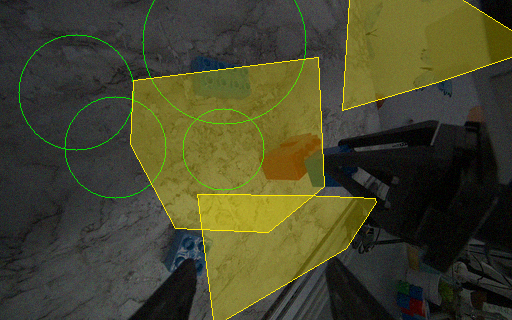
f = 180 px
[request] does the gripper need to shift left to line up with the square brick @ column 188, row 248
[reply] yes
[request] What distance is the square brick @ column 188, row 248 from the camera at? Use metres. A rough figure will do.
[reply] 0.17
